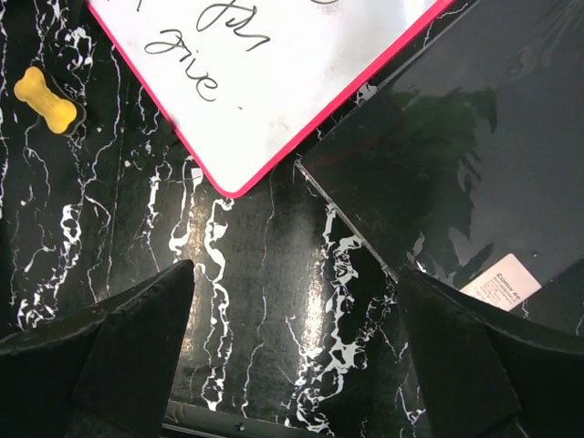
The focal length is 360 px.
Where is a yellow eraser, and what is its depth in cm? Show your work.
Location: (31, 90)
Endpoints: (22, 77), (69, 125)
Size in pixels = sqrt((69 - 22)**2 + (125 - 77)**2) = 67 px
Real size ~ 7.0 cm
Distance from the camera = focal length * real size / size in pixels = 360 * 7.0 / 67 = 37.6 cm
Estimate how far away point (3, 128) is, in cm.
40.0
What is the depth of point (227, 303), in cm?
38.3
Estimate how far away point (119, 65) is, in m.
0.378
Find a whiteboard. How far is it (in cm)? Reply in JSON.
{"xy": [246, 75], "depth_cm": 27.8}
